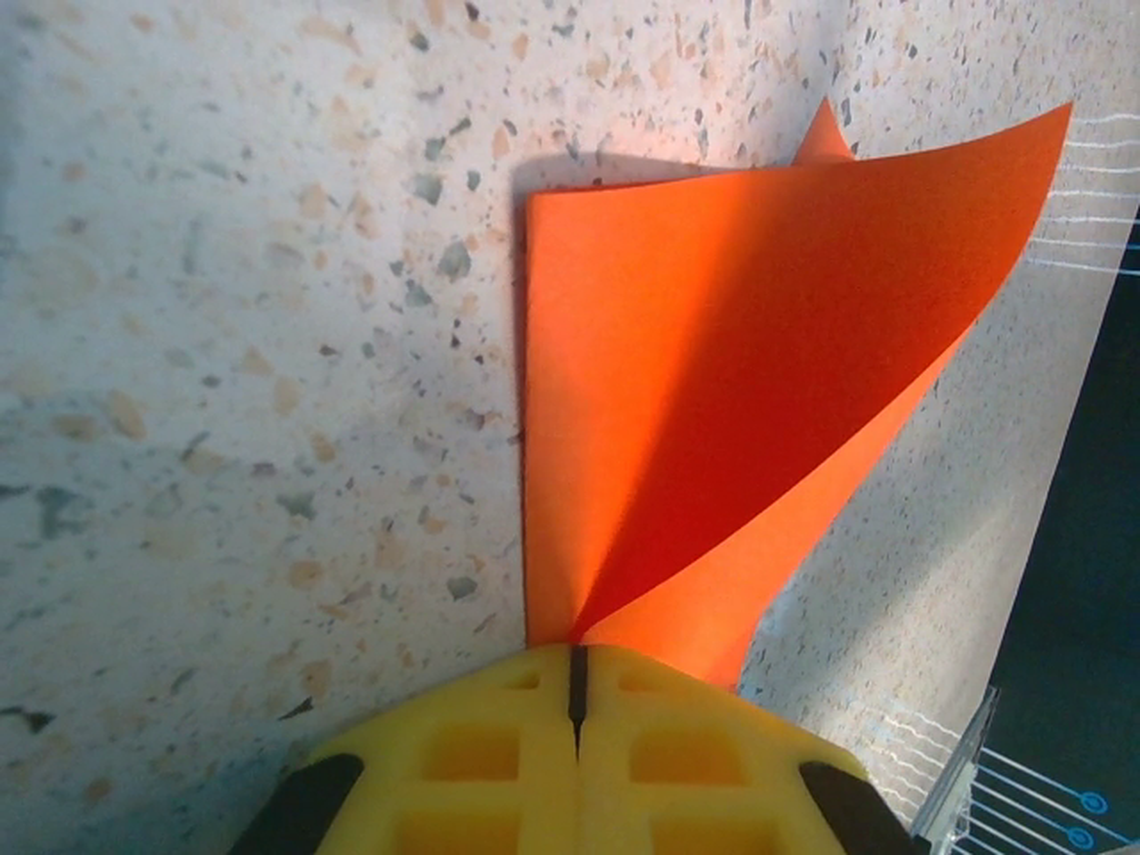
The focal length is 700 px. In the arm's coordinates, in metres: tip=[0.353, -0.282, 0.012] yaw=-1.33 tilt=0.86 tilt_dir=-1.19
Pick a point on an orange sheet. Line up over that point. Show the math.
Orange sheet: pixel (741, 330)
Spot straight below the gripper: (561, 670)
Offset right in the picture ~ 0.027 m
Offset up in the picture ~ 0.044 m
Picture right, in the arm's axes = (cos(yaw), sin(yaw)) = (cos(-1.33), sin(-1.33)) = (0.238, -0.971)
Picture up, in the arm's axes = (-sin(yaw), cos(yaw)) = (0.971, 0.238)
Move = offset right * picture right + offset up * picture up = 0.027 * (0.238, -0.971) + 0.044 * (0.971, 0.238) = (0.049, -0.016) m
Goal = tip + move = (0.353, -0.282) + (0.049, -0.016) = (0.402, -0.298) m
Length of the move = sqrt(0.049**2 + (-0.016)**2) = 0.052 m
Lined up before the move (within 0.02 m)? 0.052 >= 0.02, so no
